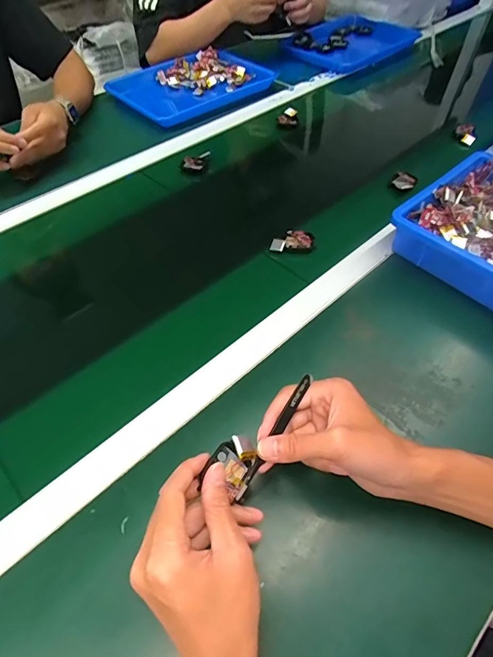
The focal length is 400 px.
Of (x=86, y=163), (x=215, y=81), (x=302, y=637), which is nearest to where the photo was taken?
(x=302, y=637)

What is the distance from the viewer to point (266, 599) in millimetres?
324

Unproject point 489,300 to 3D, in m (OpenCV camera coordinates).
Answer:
(0.306, -0.035, 0.500)

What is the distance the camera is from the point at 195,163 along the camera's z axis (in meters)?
0.712

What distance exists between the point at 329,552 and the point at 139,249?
1103mm

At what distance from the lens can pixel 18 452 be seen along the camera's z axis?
0.408 meters

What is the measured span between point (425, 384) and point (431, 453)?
138 mm

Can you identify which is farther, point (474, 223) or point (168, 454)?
point (474, 223)

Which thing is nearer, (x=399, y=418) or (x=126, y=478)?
(x=126, y=478)

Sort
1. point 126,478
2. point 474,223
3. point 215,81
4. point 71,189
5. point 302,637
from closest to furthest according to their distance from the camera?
point 302,637, point 126,478, point 474,223, point 71,189, point 215,81

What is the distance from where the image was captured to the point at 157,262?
1307mm

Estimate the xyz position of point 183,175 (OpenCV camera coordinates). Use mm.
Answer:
(-112, -272, 707)

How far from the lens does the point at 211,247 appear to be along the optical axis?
1.287 m

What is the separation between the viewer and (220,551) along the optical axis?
0.267m

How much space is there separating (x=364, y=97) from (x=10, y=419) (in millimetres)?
1353

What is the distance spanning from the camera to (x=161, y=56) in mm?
991

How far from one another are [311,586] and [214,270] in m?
1.117

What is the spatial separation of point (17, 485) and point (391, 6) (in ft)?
4.582

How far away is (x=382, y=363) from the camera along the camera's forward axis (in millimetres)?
466

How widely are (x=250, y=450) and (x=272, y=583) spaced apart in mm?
112

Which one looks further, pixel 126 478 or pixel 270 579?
pixel 126 478

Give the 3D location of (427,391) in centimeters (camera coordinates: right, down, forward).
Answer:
(20.2, 7.0, 44.4)

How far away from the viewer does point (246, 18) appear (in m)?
0.891
